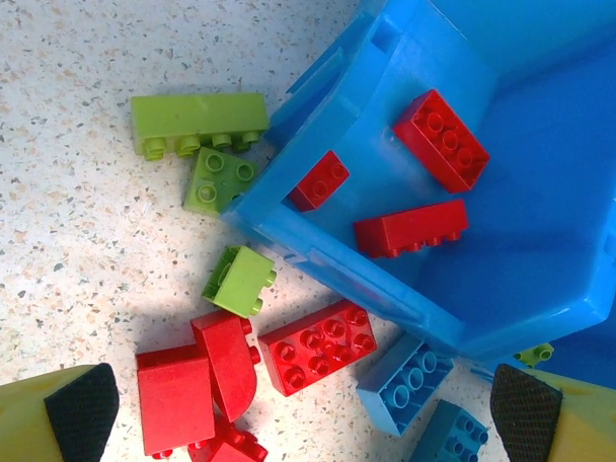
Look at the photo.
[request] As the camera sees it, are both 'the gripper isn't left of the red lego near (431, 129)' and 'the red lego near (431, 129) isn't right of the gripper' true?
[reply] No
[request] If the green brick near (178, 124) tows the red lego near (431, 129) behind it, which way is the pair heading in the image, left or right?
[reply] Left
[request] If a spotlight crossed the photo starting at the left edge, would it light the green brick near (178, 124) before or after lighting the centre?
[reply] Before
